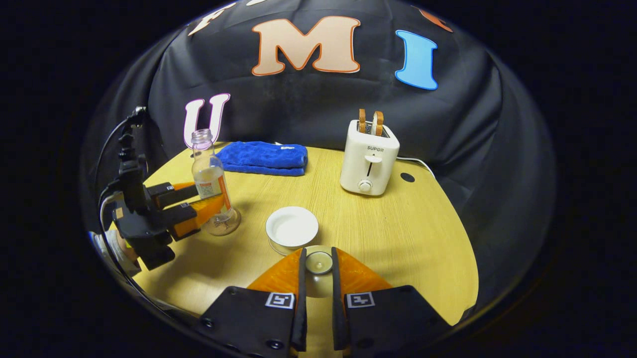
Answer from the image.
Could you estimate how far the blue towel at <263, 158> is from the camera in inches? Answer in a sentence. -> The camera depth at the blue towel at <263, 158> is 19.7 inches.
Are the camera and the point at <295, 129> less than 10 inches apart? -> No.
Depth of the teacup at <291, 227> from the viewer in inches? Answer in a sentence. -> The camera's distance to the teacup at <291, 227> comes out to 10.2 inches.
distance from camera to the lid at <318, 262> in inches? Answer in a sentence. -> The distance between the lens and the lid at <318, 262> is 4.8 inches.
